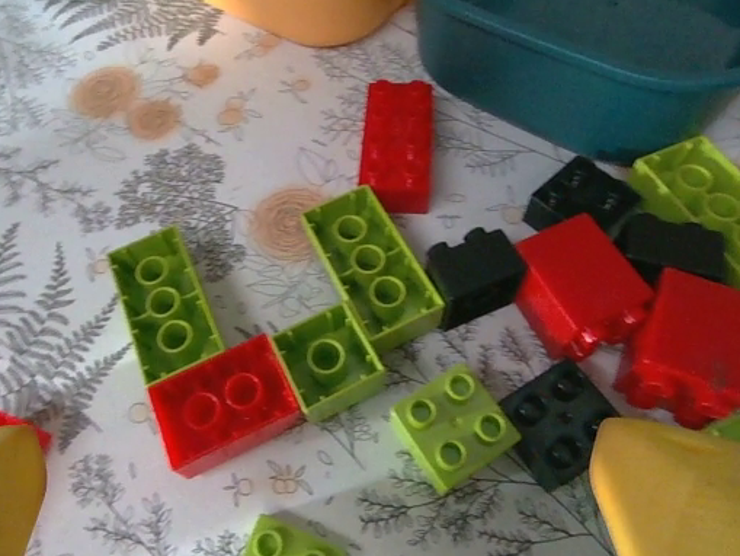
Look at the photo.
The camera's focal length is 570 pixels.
Swiping on a touchscreen showing this image from the red lego at pixel x=396, y=166 straight over to the lime green oblong brick at pixel x=169, y=316, would the swipe go left or right?
left
Counting the lime green oblong brick at pixel x=169, y=316 and the red lego at pixel x=396, y=166, how many lie further left in the image than the red lego at pixel x=396, y=166: one or none?
one
If this picture were rotated 90 degrees counterclockwise, which of the lime green oblong brick at pixel x=169, y=316 or the red lego at pixel x=396, y=166 would be further left?
the red lego
Which way, left or right, should the robot turn its wrist to bring the teal container at pixel x=599, y=16 to the middle of the picture?
right
